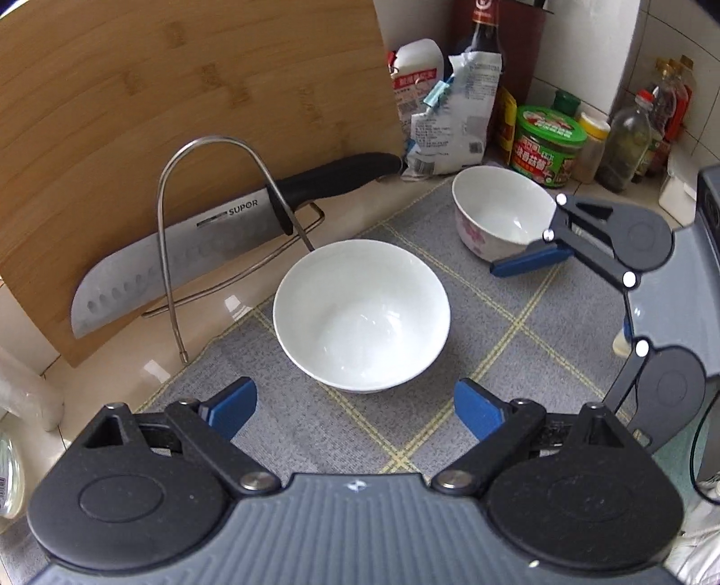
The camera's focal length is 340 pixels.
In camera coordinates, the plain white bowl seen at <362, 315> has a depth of 0.26m.
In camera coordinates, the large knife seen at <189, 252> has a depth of 0.21m.
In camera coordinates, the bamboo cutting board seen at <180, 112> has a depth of 0.17m.
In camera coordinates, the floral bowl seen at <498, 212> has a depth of 0.32m.
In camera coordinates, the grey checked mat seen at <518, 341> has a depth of 0.25m.
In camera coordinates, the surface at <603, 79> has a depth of 0.30m.
